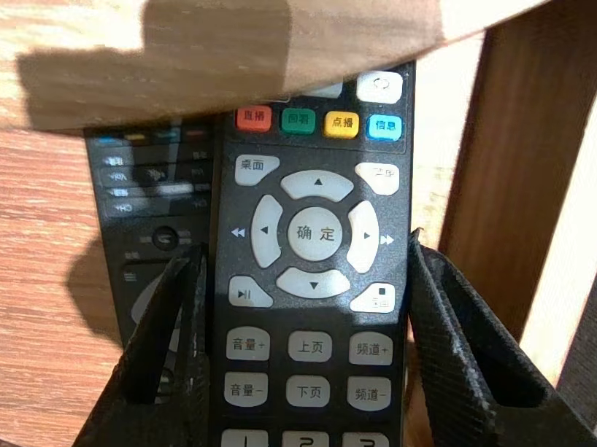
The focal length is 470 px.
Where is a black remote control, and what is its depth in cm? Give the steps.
Location: (306, 351)
Endpoints: (214, 288), (406, 295)
Span in pixels = √((406 - 214)² + (295 - 288)²) = 192 px
Physical span ≈ 3.8 cm
Distance = focal length · physical span / span in pixels = 470 · 3.8 / 192 = 9.3 cm
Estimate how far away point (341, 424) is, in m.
0.092
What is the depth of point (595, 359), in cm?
41.4
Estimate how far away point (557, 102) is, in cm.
11.8
